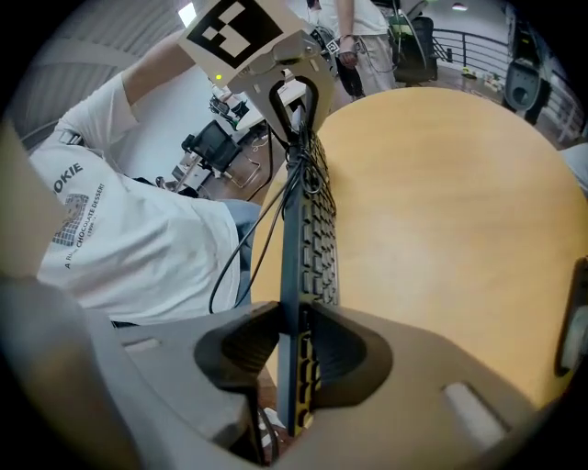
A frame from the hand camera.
The distance from the camera to the surface at (x=337, y=189) is 27.0 centimetres.
In terms of distance to the camera, between the surface at (x=333, y=341) and the surface at (x=261, y=283) the larger belongs to the surface at (x=261, y=283).
The actual distance between the surface at (x=326, y=321) and the surface at (x=255, y=354) is close to 5.5 centimetres.
Measured from the camera, the surface at (x=255, y=354) is 7.5 centimetres away.
